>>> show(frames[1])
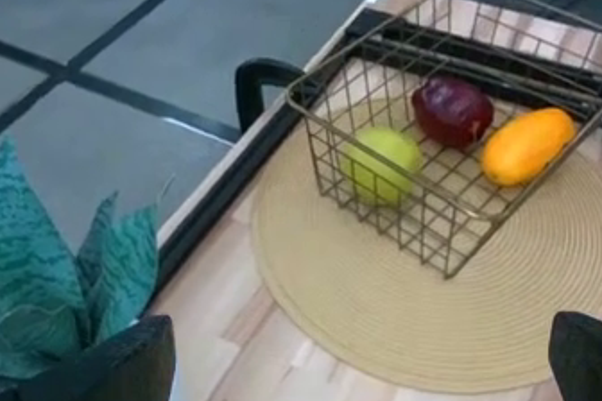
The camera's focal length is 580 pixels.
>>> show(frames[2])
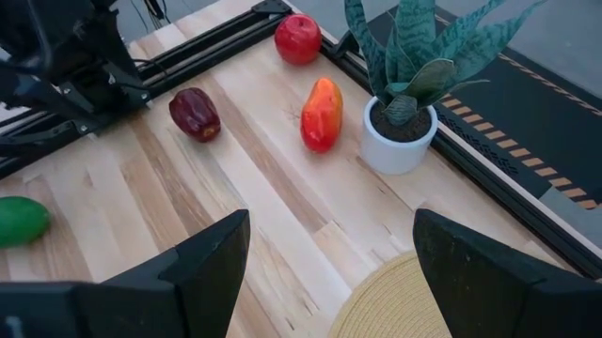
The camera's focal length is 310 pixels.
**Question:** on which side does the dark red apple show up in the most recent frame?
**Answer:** Left.

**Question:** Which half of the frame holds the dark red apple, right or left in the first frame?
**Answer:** Right.

